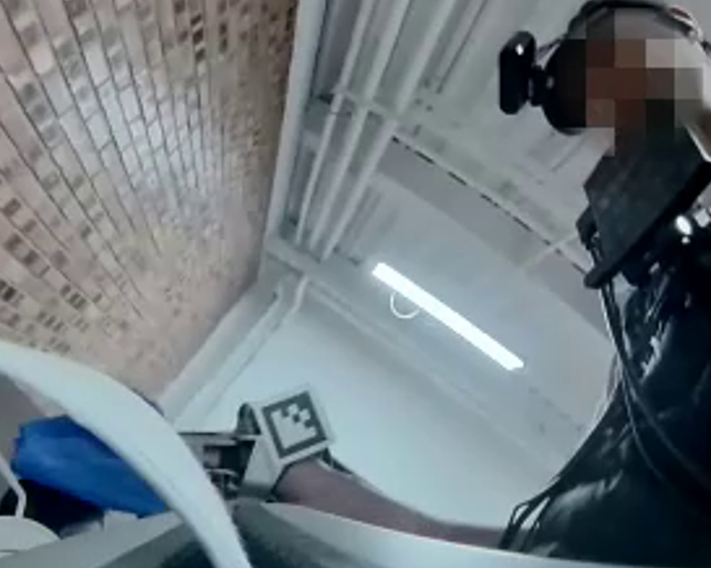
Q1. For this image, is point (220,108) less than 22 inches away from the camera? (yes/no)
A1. No

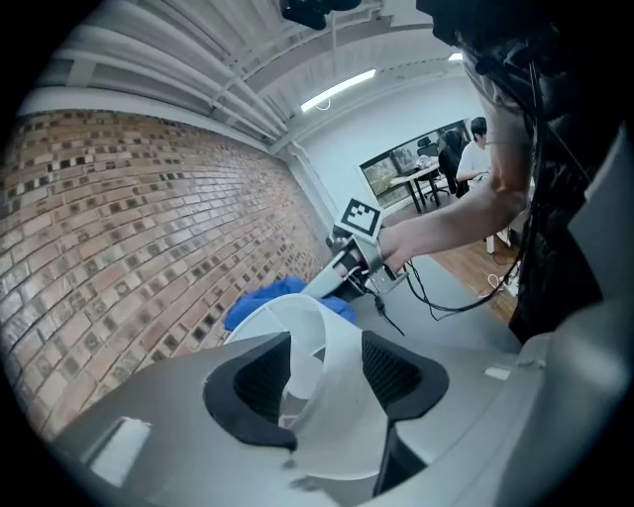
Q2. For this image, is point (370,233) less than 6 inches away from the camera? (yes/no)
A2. No

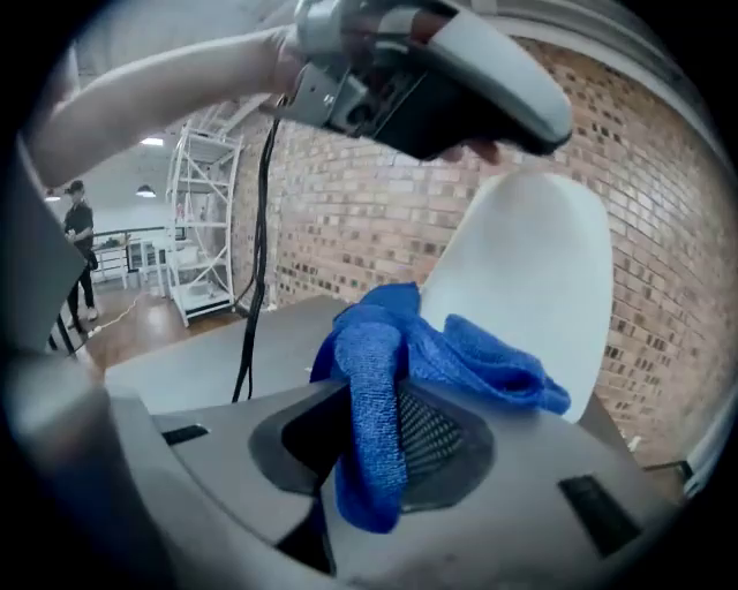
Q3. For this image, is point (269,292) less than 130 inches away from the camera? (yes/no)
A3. Yes

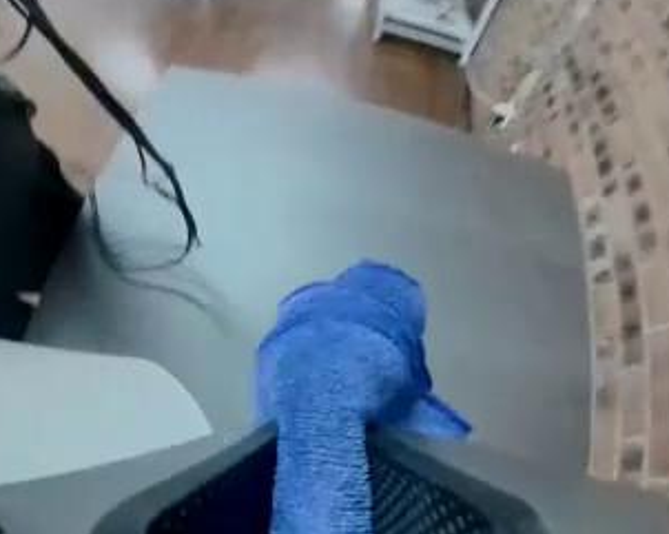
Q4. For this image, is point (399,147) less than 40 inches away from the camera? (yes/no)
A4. Yes

